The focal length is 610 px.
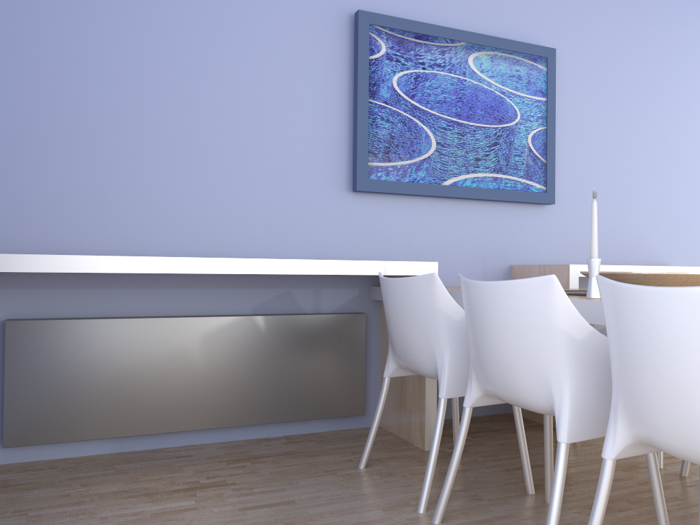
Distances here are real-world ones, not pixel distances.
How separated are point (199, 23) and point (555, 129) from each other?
2.03 meters

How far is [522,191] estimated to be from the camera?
3.40 metres

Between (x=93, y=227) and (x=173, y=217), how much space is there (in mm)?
332

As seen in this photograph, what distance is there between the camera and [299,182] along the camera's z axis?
2957 millimetres

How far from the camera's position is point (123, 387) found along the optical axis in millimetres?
2554

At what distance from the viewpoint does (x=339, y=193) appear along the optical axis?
3.04m

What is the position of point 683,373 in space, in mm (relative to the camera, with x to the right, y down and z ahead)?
(644, 214, 1168)

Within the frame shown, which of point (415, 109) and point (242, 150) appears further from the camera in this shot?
point (415, 109)

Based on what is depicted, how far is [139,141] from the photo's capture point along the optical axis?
2.66m

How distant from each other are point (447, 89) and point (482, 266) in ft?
3.23

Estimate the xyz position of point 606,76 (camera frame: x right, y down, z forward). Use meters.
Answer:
(1.58, -1.15, 3.75)

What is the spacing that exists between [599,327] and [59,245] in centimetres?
251

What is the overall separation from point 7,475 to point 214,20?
6.89 ft

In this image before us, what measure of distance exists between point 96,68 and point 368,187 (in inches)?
52.5

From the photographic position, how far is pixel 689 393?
1166mm

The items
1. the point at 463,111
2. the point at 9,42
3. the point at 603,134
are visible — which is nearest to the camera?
the point at 9,42

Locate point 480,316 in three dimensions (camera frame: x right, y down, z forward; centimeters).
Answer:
(38, 15, 175)

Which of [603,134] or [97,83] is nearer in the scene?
[97,83]

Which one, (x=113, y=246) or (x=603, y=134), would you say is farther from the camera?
(x=603, y=134)

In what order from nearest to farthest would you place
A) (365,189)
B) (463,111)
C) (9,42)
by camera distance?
(9,42) < (365,189) < (463,111)

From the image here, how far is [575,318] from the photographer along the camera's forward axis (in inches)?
61.4

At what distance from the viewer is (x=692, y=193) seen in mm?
4049

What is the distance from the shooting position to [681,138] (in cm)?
401
